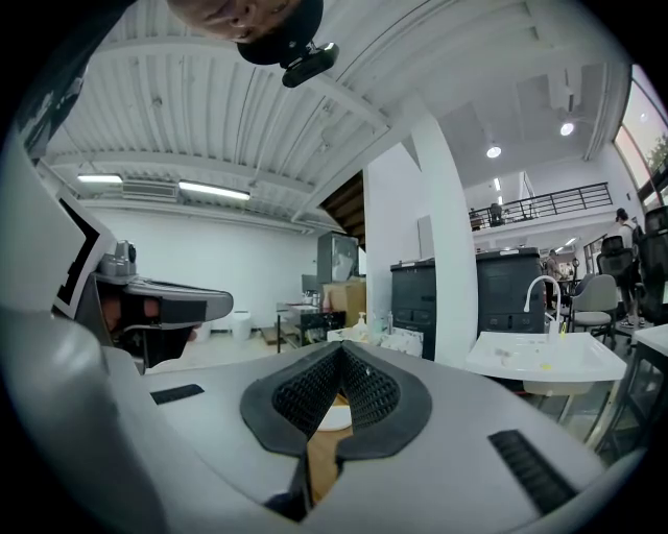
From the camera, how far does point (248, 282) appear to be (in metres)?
3.175

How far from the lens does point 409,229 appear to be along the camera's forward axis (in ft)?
7.057

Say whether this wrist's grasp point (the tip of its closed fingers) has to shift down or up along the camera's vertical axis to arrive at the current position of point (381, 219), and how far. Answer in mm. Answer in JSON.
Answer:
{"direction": "up", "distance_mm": 603}

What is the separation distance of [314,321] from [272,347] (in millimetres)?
1622

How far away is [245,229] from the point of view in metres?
3.258

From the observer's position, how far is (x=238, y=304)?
9.801 ft

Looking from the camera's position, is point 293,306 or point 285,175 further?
point 285,175

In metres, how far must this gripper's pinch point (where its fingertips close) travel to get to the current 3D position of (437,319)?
0.973

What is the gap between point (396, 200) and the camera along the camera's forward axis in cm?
203.4

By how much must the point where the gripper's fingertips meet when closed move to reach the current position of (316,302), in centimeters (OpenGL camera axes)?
(-32.4, -42.4, -189.8)

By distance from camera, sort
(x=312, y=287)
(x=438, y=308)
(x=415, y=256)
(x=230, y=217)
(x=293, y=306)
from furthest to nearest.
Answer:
1. (x=312, y=287)
2. (x=230, y=217)
3. (x=415, y=256)
4. (x=293, y=306)
5. (x=438, y=308)

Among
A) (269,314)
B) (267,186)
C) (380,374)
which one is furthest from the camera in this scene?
(269,314)

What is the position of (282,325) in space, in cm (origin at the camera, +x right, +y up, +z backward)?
(-124.0, -123.4, -303.3)

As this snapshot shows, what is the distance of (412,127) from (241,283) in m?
3.809

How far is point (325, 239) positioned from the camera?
2.587m

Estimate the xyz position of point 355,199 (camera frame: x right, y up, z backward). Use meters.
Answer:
(0.231, 1.182, -2.659)

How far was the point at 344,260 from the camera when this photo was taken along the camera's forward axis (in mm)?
2509

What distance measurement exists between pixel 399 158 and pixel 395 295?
2.393 metres

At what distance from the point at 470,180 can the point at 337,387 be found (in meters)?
6.668

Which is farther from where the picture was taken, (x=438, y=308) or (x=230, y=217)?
(x=230, y=217)

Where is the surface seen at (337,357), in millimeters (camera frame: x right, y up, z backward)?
(-3, -60, -95)

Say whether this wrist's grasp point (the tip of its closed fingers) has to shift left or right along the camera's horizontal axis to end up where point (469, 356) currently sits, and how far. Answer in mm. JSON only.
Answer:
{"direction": "right", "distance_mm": 552}

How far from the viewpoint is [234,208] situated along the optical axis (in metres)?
3.176

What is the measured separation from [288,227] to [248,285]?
1598 mm

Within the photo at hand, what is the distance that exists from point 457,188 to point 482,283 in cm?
65.1

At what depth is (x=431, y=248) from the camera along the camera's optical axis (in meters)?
2.140

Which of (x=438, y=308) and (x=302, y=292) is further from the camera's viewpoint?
(x=302, y=292)
